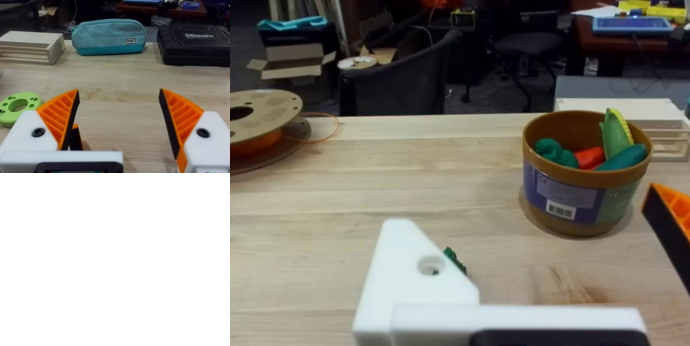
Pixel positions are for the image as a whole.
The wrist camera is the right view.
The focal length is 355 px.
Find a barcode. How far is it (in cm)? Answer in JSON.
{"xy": [559, 210], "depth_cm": 37.9}
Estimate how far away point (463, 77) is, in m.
3.005
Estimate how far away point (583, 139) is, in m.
0.459
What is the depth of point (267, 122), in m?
0.532
